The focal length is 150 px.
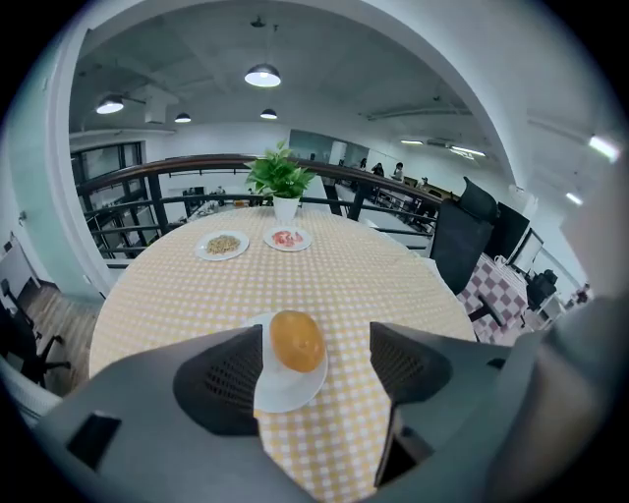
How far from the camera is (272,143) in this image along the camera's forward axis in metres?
4.94

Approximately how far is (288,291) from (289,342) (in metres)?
0.15

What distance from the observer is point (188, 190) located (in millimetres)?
4828

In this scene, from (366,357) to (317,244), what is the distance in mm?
353

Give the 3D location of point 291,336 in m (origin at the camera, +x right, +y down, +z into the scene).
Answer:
(-0.032, 0.106, 0.171)

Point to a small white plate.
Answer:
(285, 391)

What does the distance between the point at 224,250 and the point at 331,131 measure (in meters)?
6.88

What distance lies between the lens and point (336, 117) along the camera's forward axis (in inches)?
181.18

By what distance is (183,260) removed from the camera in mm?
310

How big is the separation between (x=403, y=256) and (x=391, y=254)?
5.5cm

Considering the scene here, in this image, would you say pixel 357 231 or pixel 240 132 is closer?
pixel 357 231

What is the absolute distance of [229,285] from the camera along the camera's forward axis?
289mm

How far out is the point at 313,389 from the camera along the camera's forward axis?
0.515ft

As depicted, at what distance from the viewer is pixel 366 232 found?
643 mm

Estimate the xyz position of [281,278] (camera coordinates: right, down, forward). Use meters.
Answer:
(-0.081, 0.059, 0.336)

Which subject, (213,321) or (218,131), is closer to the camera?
(213,321)

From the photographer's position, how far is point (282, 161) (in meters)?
0.41

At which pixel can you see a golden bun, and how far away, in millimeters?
(298, 341), 168 millimeters
